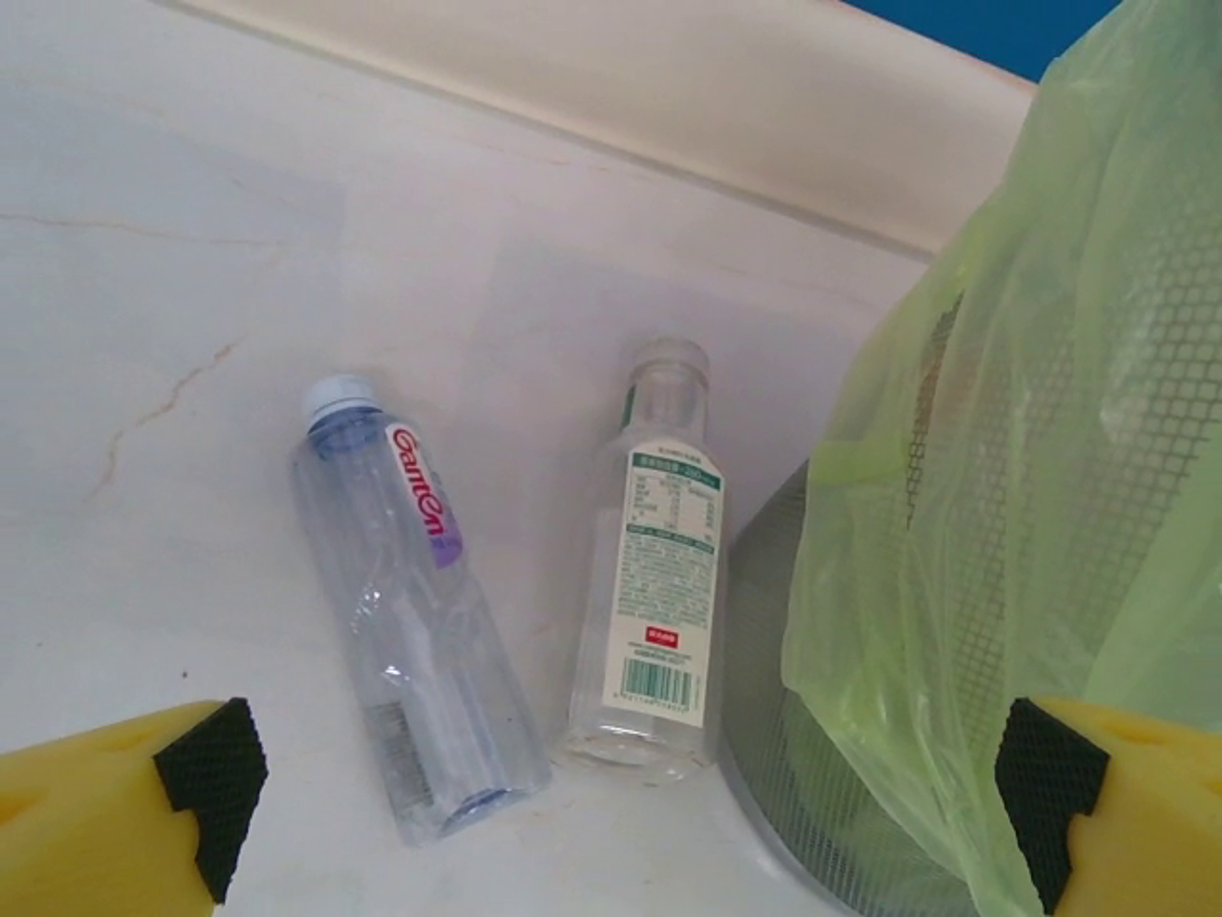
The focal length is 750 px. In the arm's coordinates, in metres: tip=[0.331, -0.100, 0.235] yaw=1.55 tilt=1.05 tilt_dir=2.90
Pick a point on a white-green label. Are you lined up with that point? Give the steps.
White-green label: at (663, 600)
Spot straight below the gripper: (413, 864)
Error right in the image: about 0.072 m
Error up in the image: about 0.084 m
Image right, in the arm's axes = (cos(yaw), sin(yaw)) = (cos(1.55), sin(1.55)) = (0.021, 1.000)
Image up, in the arm's axes = (-sin(yaw), cos(yaw)) = (-1.000, 0.021)
Move = error right * image right + error up * image up = 0.072 * (0.021, 1.000) + 0.084 * (-1.000, 0.021) = (-0.082, 0.074) m
New position = tip + move = (0.331, -0.100) + (-0.082, 0.074) = (0.249, -0.026) m
Length of the move = sqrt((-0.082)^2 + 0.074^2) = 0.110 m
Lined up (within 0.02 m)? 0.110 >= 0.02, so no
